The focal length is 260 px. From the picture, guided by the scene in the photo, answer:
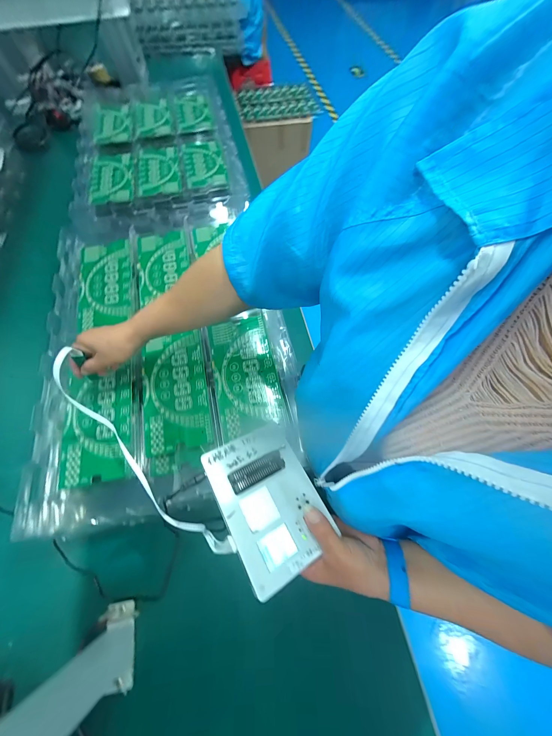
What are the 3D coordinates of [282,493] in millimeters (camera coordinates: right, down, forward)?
(8, 148, 302)

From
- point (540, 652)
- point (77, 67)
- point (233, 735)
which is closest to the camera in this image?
point (540, 652)

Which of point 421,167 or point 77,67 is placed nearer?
point 421,167

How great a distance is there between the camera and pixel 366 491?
0.716 feet

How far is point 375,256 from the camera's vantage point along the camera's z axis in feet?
0.603

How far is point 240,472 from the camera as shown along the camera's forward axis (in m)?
0.301

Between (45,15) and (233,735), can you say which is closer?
(233,735)

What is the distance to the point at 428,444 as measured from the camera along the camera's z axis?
0.186m

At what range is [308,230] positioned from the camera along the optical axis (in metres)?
0.235

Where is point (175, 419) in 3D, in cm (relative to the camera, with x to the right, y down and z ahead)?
(-17.2, 8.8, 43.8)

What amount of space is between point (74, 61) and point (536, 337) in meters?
1.571

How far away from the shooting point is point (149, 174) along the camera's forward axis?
68.4cm

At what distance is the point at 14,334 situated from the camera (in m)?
0.714

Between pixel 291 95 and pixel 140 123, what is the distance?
1.256 metres

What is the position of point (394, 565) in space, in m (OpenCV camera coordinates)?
(0.129, 0.214, 0.279)

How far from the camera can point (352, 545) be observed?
274mm

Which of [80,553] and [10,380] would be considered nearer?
[80,553]

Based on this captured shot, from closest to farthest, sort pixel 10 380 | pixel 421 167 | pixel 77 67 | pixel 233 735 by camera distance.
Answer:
pixel 421 167
pixel 233 735
pixel 10 380
pixel 77 67

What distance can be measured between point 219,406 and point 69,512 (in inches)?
10.42

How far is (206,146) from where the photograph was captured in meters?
0.754

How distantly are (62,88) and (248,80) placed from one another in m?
1.143

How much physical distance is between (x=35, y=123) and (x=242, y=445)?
1323 millimetres

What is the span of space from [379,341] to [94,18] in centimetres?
132.7
